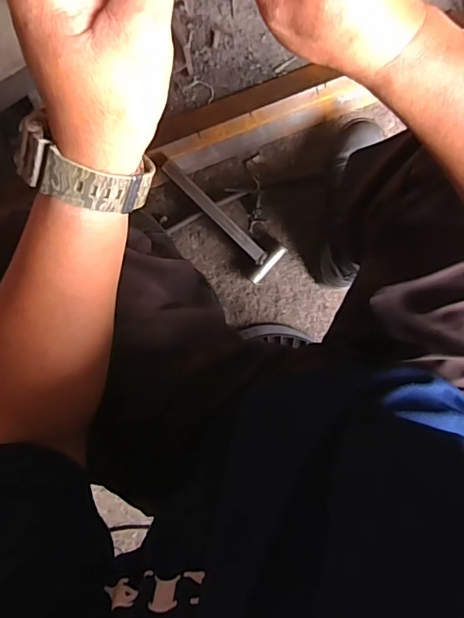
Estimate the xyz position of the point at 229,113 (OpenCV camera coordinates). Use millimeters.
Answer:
(-4, -326, 781)

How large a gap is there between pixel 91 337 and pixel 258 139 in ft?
1.977

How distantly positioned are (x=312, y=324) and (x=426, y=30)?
0.643 metres

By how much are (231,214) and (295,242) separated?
126 millimetres

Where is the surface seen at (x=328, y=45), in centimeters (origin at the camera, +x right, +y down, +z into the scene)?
(5.4, -14.7, 26.2)

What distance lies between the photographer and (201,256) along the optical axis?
0.852 m

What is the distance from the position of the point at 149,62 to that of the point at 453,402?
368 mm

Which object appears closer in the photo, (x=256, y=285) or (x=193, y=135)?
(x=193, y=135)

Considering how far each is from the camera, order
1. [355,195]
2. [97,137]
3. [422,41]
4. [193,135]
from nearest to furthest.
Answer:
[97,137] < [422,41] < [355,195] < [193,135]

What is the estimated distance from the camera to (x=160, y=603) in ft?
0.828

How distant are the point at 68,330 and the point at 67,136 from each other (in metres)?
0.123

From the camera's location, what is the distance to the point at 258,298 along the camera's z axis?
0.866 metres

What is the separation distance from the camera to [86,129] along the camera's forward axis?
8.97 inches

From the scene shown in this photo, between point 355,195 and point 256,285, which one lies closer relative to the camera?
point 355,195

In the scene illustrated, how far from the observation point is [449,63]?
0.264m

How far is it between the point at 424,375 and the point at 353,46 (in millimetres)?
274

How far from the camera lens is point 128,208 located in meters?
0.272

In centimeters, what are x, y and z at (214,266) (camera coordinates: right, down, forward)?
(-3.1, -7.7, 85.4)

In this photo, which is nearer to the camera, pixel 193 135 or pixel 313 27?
pixel 313 27

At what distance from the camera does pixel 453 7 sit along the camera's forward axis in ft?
2.641

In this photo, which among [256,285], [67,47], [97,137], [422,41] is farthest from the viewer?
[256,285]

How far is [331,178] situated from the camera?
0.792 metres

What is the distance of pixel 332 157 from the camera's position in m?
0.790
